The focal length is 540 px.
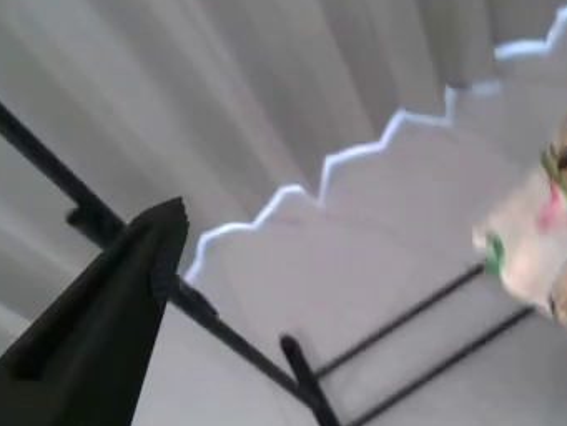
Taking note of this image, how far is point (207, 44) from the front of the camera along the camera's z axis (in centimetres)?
115.9

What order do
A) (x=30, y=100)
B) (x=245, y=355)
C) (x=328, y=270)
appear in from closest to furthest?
(x=245, y=355)
(x=30, y=100)
(x=328, y=270)

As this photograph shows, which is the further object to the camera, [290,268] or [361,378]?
[290,268]

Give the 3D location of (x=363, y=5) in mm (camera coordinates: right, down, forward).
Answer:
(185, -470, 1221)

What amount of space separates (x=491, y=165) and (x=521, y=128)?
0.454 ft

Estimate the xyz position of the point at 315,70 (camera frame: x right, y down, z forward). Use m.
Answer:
(0.080, -0.337, 1.290)

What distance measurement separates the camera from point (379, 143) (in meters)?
1.47

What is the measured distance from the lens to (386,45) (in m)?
1.31

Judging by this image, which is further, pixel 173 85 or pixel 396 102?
pixel 396 102

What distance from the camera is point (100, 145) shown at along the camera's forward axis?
122.2 cm

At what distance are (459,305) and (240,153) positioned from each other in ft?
2.13

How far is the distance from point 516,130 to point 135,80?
0.92 metres

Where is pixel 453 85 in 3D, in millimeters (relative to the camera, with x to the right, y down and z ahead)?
(472, -353, 1457)

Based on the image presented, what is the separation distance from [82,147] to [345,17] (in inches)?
25.16

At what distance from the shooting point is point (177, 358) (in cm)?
132.9

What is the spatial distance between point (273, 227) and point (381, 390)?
548 mm

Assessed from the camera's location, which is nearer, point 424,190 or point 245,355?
point 245,355

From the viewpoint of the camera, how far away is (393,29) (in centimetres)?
127.1

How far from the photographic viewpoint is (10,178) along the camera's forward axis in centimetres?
118.7

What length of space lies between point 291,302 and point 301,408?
0.26m

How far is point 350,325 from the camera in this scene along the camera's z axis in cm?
119.8

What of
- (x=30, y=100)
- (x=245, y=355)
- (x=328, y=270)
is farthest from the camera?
(x=328, y=270)

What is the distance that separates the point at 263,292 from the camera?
53.03 inches
